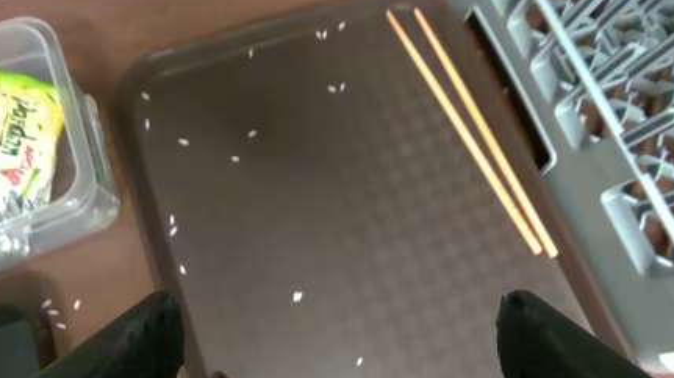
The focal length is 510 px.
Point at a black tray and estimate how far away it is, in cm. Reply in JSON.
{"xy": [351, 216], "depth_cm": 38.9}
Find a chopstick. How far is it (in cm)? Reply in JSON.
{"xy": [487, 169], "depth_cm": 40.9}
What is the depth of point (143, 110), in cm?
40.2
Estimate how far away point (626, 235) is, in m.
0.345
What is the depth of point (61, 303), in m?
0.350
